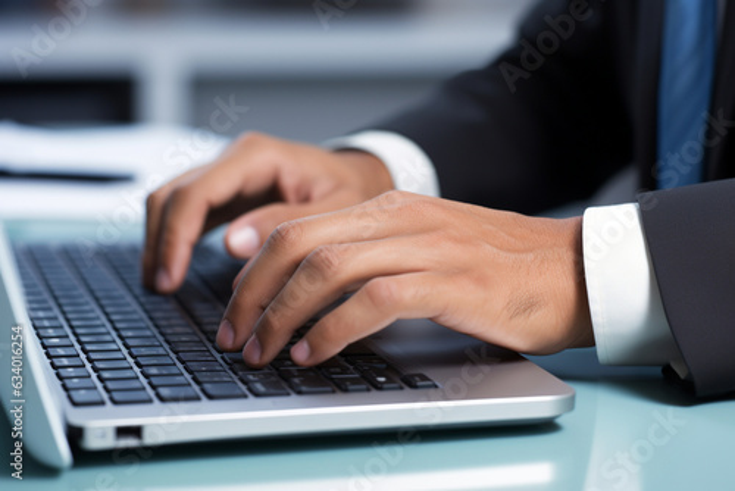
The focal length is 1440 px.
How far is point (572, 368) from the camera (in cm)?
61.1
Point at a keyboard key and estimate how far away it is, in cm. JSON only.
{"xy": [310, 384], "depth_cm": 53.3}
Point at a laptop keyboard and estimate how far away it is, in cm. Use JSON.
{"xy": [165, 334], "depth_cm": 61.1}
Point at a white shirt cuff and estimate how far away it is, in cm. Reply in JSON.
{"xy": [624, 290], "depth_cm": 58.7}
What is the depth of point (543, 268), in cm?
59.7
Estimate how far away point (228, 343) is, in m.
0.581
